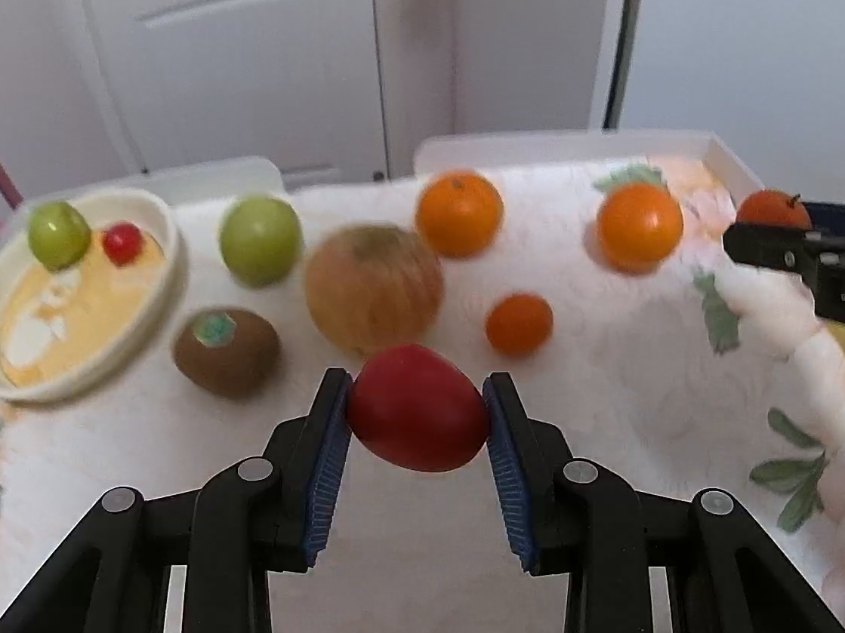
> A robot ignoring depth compares the image sizes of the red fruit at (x=416, y=417) and the green fruit at (x=59, y=235). Would it underestimate or overestimate the true size of the green fruit at (x=59, y=235) relative to the red fruit at (x=416, y=417)?
A. underestimate B. overestimate
A.
> To nest the red fruit at (x=416, y=417) onto the green fruit at (x=59, y=235), which horizontal direction must the red fruit at (x=416, y=417) move as the camera sees it: left or right?
A. left B. right
A.
> Measuring in pixels up from the bottom edge of the photo, is the green fruit at (x=59, y=235) at a greater height than the red fruit at (x=416, y=417)?
A. yes B. no
A.
> If the two objects were actually the same size, which would look smaller in the image, the green fruit at (x=59, y=235) or the red fruit at (x=416, y=417)?
A. the red fruit B. the green fruit
B.
> To avoid crossing, the arm entering from the image's right edge should take which object, the green fruit at (x=59, y=235) or the red fruit at (x=416, y=417)?
A. the red fruit B. the green fruit
A.
> Sorting by position in the frame with the lowest in the image listed first, which of the green fruit at (x=59, y=235) or the red fruit at (x=416, y=417) comes first?
A. the red fruit B. the green fruit
A.
